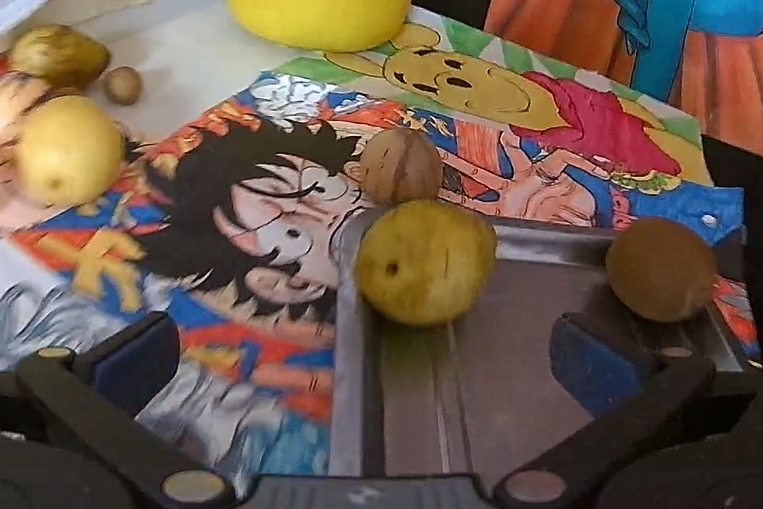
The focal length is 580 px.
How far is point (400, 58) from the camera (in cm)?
54.2
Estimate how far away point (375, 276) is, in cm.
23.3
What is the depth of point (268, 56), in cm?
48.7
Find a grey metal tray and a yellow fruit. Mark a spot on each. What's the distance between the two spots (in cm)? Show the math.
Grey metal tray: pixel (470, 398), depth ≈ 22.2 cm
Yellow fruit: pixel (427, 260), depth ≈ 22.7 cm
Offset in the image plane ≈ 6.0 cm
Depth offset = 22.7 - 22.2 = 0.5 cm
Total distance = √(offset in the image plane² + depth offset²) = √(6.0² + 0.5²) = 6.0 cm
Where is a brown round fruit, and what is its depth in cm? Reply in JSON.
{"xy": [662, 270], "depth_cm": 25.9}
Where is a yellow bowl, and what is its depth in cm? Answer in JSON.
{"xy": [304, 1], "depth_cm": 45.3}
